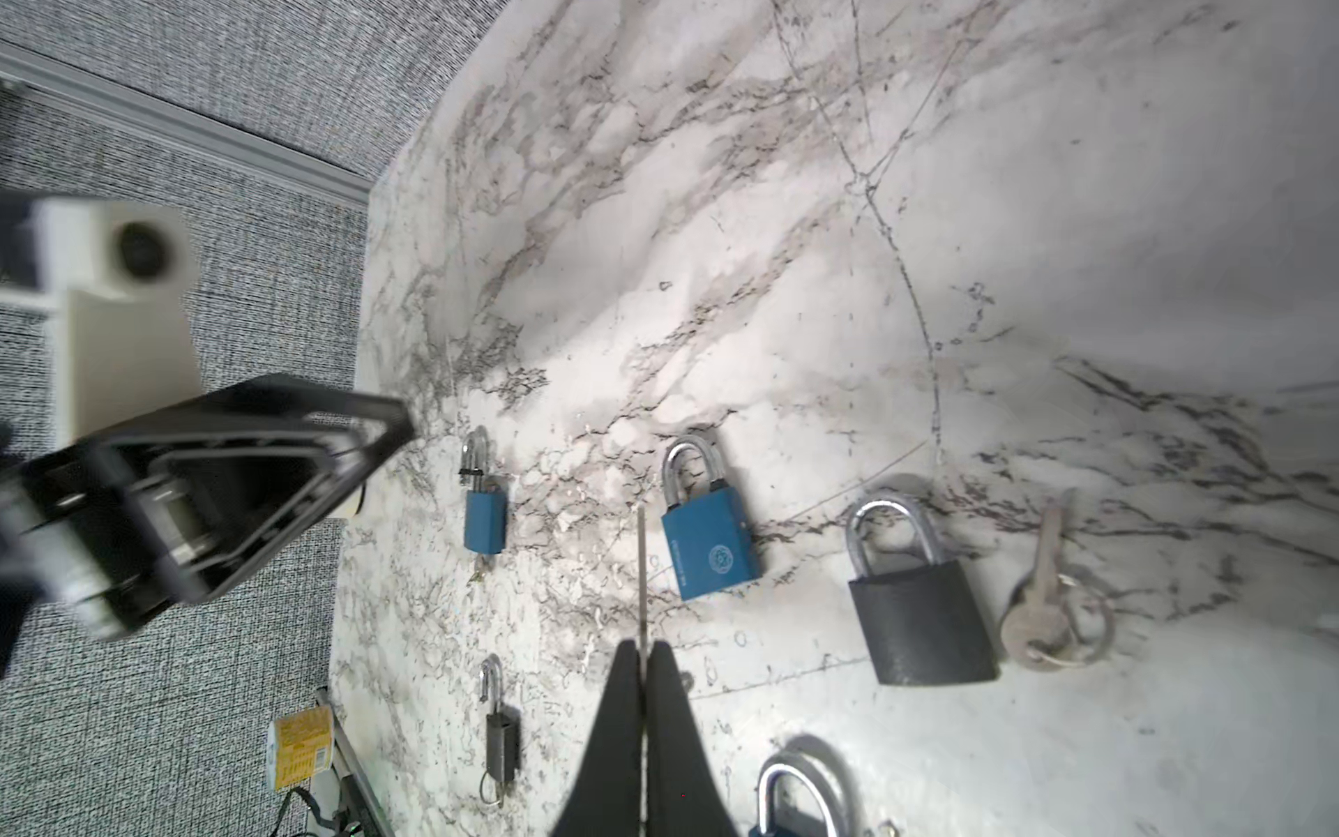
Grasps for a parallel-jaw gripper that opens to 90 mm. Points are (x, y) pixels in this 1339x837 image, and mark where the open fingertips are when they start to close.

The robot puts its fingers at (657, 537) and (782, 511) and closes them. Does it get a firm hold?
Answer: Yes

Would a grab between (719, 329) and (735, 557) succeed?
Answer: No

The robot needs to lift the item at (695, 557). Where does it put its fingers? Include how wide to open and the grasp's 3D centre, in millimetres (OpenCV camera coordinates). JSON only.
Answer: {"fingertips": [[648, 529], [797, 508]], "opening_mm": 80, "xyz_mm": [26, 47, 198]}

